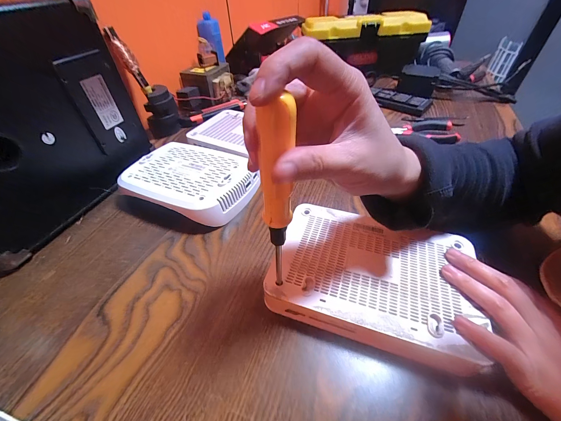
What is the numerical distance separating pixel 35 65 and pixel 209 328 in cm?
30.9

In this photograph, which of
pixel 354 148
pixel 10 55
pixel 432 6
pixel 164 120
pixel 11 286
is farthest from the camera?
pixel 432 6

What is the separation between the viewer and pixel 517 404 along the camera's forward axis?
0.18 meters

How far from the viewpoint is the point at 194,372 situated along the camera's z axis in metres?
0.20

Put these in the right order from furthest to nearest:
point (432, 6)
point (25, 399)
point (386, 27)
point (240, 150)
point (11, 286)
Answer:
point (432, 6)
point (386, 27)
point (240, 150)
point (11, 286)
point (25, 399)

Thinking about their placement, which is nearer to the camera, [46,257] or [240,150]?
[46,257]

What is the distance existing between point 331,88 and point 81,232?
1.113 feet

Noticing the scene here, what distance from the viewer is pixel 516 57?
4.053ft

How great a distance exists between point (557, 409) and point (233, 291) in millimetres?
248

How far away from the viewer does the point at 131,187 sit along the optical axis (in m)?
0.31

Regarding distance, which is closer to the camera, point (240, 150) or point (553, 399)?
point (553, 399)

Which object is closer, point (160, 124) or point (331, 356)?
point (331, 356)

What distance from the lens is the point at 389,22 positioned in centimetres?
54.7

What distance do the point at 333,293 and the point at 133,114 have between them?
0.37m

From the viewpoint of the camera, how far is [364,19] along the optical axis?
0.56 meters

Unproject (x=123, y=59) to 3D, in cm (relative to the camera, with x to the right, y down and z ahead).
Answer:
(-25.6, -24.6, 40.3)

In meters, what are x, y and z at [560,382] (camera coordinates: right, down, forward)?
(0.183, 0.112, 0.161)

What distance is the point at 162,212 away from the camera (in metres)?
0.30

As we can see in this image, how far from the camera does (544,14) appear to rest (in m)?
1.13

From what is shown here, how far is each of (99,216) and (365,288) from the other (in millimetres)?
336

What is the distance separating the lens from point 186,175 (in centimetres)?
32.8

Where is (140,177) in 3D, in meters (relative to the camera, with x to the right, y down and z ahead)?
(-0.184, -0.043, 0.324)

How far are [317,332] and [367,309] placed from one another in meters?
0.05
